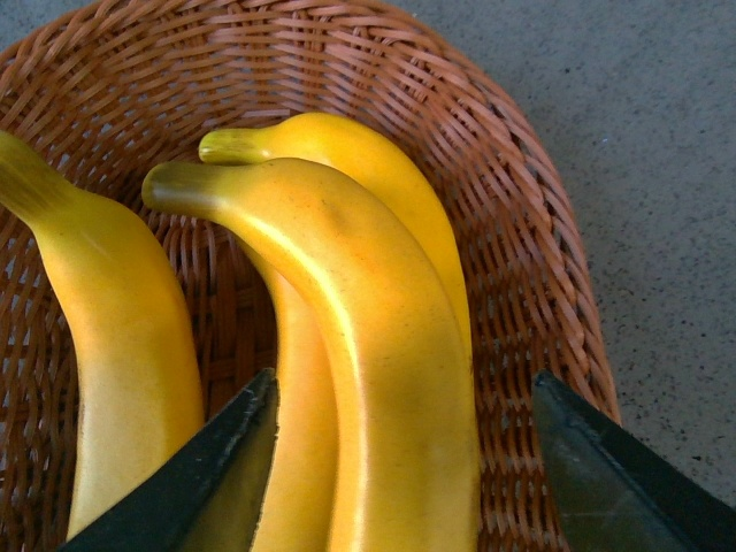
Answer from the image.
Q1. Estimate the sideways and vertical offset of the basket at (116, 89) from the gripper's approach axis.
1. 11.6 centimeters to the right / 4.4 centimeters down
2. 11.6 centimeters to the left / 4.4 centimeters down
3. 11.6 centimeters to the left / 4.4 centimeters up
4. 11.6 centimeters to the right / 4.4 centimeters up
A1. 3

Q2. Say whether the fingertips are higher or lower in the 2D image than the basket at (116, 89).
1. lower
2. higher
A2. 1

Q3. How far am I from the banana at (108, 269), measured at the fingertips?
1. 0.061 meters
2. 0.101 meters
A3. 2

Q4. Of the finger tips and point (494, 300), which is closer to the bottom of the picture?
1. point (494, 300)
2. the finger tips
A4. 2

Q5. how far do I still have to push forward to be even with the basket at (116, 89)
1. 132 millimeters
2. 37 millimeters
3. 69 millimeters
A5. 1

